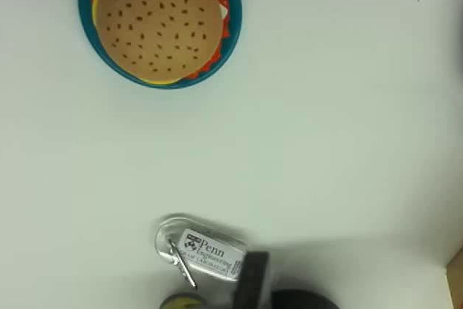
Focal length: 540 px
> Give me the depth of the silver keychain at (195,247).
roughly 41.3 cm
